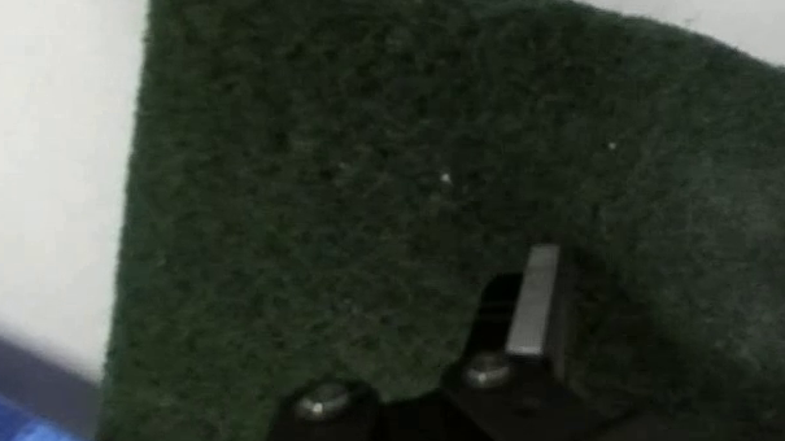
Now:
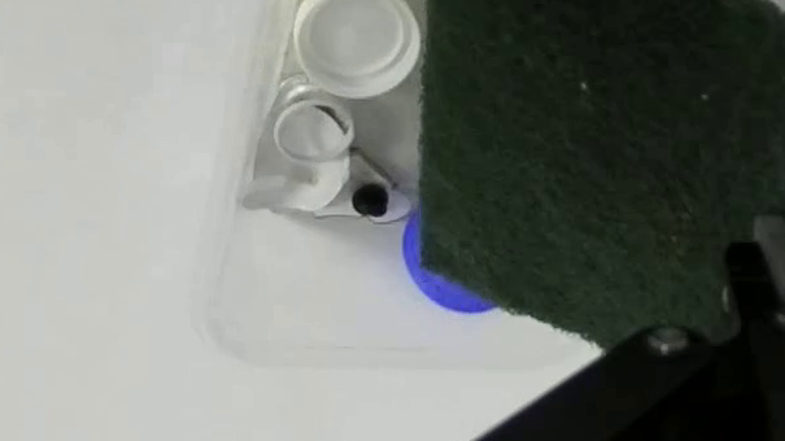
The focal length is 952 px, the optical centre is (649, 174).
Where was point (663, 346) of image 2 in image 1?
on the gripper
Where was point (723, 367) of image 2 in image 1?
on the gripper
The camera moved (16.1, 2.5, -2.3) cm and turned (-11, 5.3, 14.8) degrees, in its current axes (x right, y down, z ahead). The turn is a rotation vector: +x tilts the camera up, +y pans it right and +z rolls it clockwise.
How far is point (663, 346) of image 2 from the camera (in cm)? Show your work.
In image 1: it moves with the camera, so can't triangulate
Depth by eye ~ 12.0 cm
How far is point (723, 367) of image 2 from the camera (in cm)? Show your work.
In image 1: it moves with the camera, so can't triangulate
Depth by eye ~ 12.1 cm
